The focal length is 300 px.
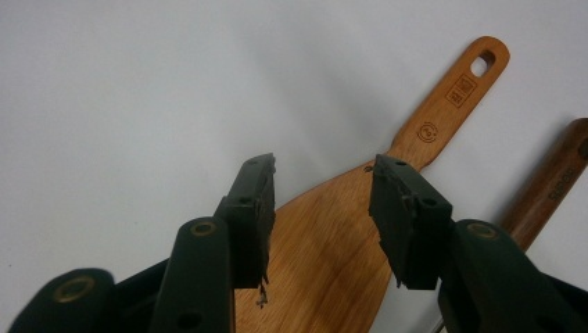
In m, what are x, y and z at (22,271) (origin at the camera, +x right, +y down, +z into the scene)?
(-0.134, 0.052, 0.148)

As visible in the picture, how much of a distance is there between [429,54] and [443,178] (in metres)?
0.08

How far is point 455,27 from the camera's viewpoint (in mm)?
189

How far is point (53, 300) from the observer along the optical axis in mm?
52

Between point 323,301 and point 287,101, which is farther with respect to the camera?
point 287,101

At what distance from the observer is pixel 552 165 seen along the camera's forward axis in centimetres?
16.1

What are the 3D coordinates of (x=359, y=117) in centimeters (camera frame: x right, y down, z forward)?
(3.8, -2.8, 17.4)

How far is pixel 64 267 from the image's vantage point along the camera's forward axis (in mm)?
150

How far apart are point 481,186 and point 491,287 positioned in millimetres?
138

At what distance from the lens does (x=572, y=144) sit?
162 millimetres

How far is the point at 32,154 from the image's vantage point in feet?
0.52

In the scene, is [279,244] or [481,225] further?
[279,244]

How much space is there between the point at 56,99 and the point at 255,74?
11.1 cm

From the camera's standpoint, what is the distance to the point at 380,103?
0.18 metres

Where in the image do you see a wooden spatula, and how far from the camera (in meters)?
(347, 243), 0.154 meters

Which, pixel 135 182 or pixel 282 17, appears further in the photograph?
pixel 282 17

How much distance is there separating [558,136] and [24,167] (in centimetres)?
30.1

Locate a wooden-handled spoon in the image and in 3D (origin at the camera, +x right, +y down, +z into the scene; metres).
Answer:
(548, 188), at (0.133, 0.012, 0.156)

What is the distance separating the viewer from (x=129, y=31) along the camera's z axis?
176mm
